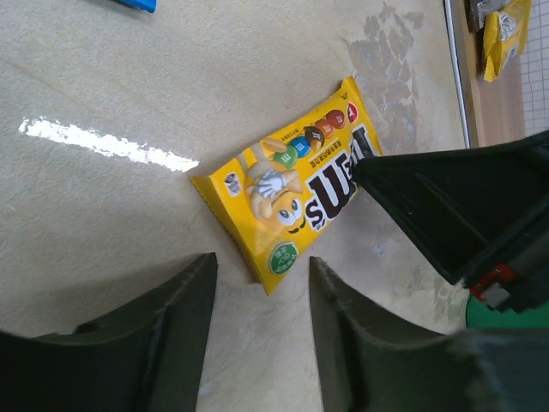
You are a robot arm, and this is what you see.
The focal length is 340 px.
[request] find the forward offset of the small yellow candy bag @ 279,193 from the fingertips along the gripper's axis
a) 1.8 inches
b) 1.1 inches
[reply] b
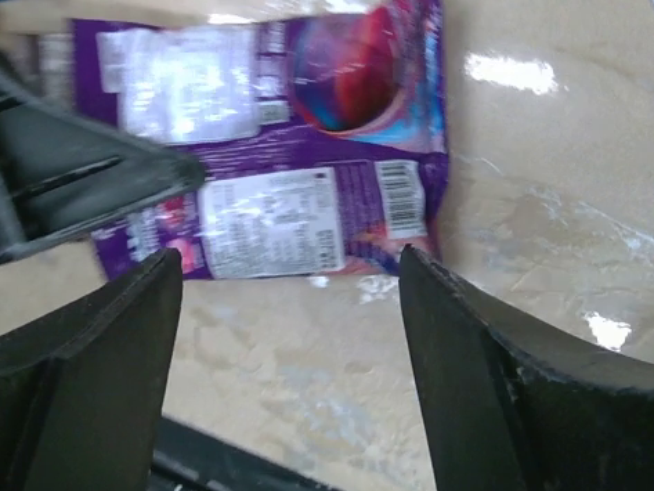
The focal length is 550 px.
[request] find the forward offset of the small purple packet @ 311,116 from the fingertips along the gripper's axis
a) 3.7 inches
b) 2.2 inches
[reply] a
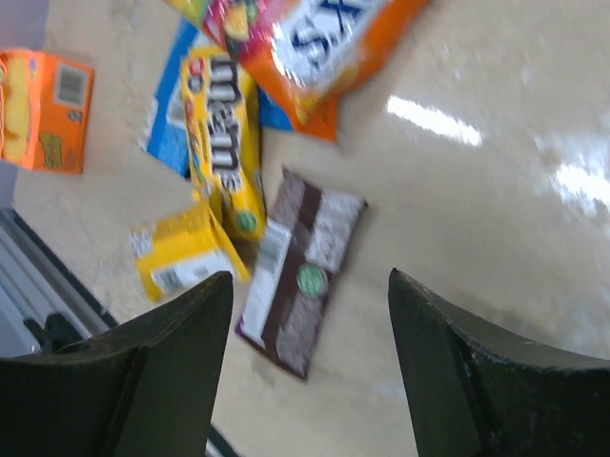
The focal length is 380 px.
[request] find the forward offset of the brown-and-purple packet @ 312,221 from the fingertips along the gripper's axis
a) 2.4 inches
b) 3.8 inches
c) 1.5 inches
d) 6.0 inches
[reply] a
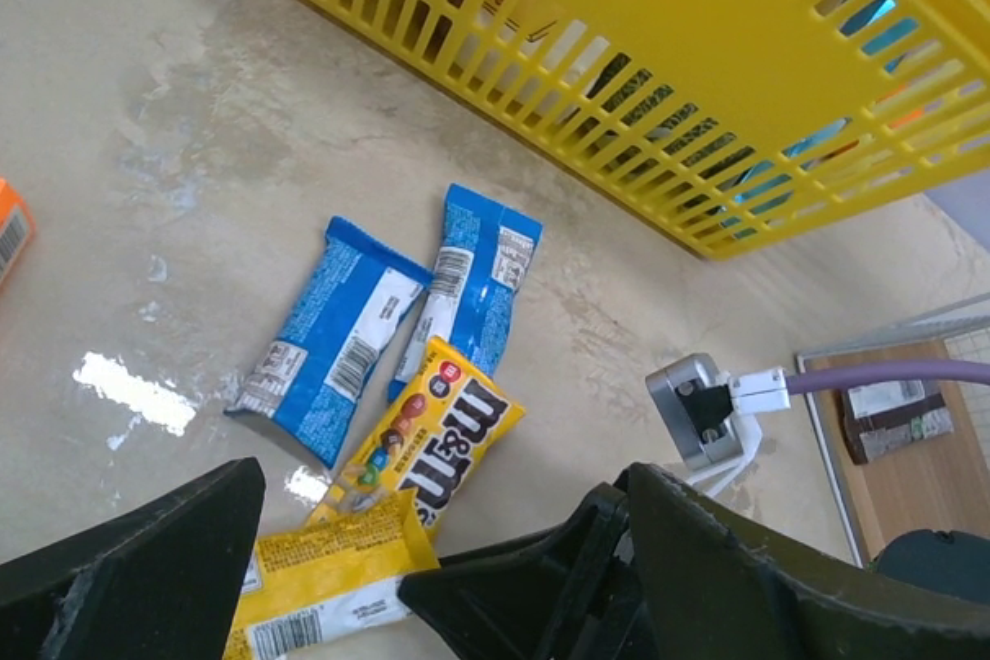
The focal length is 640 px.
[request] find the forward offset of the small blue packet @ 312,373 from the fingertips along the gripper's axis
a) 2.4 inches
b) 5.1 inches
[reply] b
